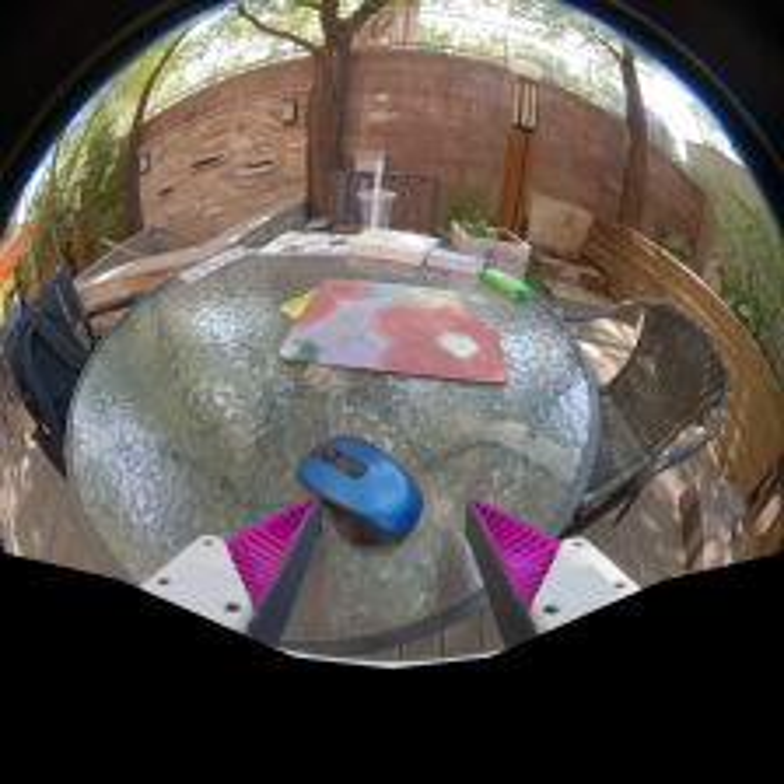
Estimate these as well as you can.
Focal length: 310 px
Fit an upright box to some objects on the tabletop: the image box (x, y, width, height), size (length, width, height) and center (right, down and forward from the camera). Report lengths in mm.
- blue computer mouse: [298, 438, 126, 108], [85, 56, 25], [-21, 68, 206] mm

